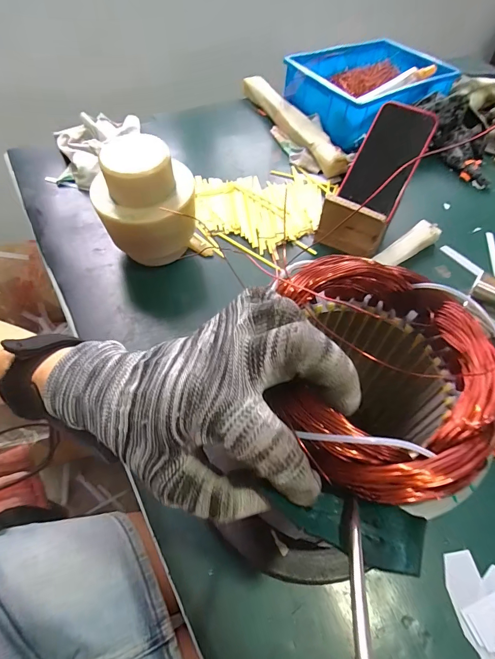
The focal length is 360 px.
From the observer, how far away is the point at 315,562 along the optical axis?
0.886ft

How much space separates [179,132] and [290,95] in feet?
0.730

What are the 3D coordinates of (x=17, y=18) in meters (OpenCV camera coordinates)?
(-0.640, -0.864, 1.012)

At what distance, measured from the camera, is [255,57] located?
143.5cm

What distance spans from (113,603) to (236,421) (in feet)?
1.228

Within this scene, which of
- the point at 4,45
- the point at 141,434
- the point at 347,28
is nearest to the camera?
the point at 141,434

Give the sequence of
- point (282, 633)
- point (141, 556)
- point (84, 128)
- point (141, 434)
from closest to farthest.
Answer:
1. point (141, 434)
2. point (282, 633)
3. point (141, 556)
4. point (84, 128)

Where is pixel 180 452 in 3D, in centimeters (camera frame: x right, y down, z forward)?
(-3.1, 5.7, 17.0)

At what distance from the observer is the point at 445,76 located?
656 millimetres

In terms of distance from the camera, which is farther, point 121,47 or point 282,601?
point 121,47

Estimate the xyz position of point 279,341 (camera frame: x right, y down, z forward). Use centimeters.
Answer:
(1.3, 0.5, 15.0)

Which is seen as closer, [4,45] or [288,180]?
[288,180]

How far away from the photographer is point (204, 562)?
0.922 feet

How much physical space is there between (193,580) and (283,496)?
16.6cm

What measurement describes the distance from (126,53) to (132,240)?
1.192 meters

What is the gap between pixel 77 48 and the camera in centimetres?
112.6

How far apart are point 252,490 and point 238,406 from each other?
0.145 feet

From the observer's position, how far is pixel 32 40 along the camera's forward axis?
1.078 meters

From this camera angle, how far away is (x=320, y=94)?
2.034 feet

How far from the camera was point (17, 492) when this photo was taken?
0.510 m

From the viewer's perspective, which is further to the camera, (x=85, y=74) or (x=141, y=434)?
(x=85, y=74)

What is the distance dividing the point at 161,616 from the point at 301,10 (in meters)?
1.726

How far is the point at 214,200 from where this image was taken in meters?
0.543
